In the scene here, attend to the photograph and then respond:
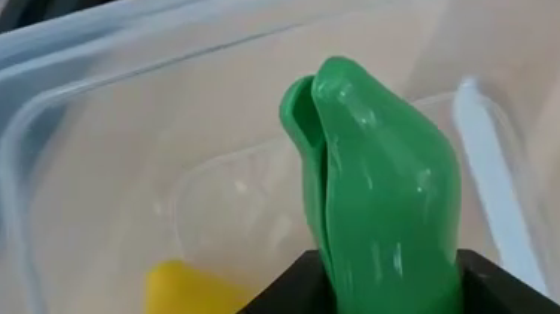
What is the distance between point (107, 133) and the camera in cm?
17.1

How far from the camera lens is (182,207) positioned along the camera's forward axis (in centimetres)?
16.5

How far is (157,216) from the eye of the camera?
0.543 ft

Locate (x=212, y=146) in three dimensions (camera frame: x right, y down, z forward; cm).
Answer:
(-2.2, -0.3, 16.7)

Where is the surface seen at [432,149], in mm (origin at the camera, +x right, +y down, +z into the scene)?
(26, -1, 80)

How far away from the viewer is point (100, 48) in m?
0.174

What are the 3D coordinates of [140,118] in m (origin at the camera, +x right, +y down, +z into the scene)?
(-0.046, -0.013, 0.170)

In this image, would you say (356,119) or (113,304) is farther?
(113,304)

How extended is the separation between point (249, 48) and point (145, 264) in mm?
80

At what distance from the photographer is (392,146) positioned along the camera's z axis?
80 mm

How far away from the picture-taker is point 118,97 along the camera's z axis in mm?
172

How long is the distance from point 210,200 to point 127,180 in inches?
1.11

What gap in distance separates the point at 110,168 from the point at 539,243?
14.6cm

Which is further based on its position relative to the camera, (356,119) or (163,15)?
(163,15)

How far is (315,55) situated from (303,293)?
105mm

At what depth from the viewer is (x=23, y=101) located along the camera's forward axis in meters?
0.174

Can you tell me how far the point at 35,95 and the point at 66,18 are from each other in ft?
0.091

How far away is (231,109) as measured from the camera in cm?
16.8

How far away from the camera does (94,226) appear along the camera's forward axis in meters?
0.167

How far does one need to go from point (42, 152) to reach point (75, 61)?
32 millimetres

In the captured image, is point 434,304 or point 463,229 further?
point 463,229
